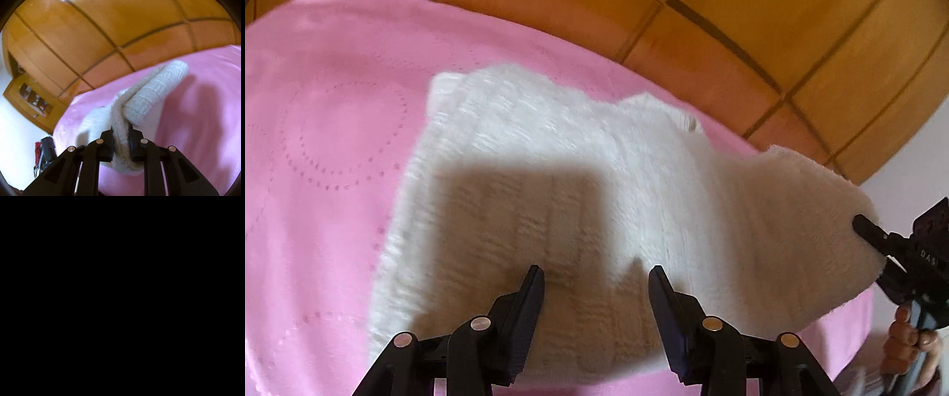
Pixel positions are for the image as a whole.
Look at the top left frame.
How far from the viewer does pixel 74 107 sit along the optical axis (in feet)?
2.470

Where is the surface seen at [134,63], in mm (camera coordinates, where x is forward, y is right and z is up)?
(485, 78, 211)

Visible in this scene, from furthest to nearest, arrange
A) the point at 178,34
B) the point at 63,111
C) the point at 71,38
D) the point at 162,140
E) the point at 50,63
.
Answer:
the point at 63,111
the point at 50,63
the point at 71,38
the point at 178,34
the point at 162,140

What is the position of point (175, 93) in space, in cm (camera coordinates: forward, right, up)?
(26.1, 17.5, 2.5)

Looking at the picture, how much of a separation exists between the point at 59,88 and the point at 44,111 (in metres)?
1.505

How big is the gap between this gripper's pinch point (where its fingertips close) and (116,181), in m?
0.214

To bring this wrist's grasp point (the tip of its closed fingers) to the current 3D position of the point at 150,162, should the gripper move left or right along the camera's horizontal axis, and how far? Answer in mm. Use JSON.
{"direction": "right", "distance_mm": 20}

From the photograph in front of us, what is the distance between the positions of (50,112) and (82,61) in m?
2.019

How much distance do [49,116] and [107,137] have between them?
242.9cm

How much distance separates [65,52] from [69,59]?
0.186ft

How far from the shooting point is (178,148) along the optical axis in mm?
169

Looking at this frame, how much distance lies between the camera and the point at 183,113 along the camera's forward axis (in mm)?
209

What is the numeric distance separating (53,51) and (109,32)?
17.53 inches

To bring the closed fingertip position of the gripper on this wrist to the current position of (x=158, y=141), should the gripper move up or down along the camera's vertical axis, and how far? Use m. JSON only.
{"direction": "down", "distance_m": 0.069}

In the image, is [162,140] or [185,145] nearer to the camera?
[185,145]

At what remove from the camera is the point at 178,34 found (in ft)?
0.920

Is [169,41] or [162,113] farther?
[169,41]

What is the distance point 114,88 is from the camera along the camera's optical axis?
52.8 cm

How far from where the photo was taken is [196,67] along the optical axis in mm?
250

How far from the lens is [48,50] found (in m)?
0.450

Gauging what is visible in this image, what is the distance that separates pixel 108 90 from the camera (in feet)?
1.842

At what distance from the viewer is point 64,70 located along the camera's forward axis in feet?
2.011

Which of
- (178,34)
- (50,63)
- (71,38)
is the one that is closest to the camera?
(178,34)

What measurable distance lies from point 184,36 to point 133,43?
26.5 centimetres

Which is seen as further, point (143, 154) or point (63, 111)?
point (63, 111)

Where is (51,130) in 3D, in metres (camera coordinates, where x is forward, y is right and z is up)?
(1.727, -1.686, -0.713)

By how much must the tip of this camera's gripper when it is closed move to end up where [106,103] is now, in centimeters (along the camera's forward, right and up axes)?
(35.8, -7.6, 2.5)
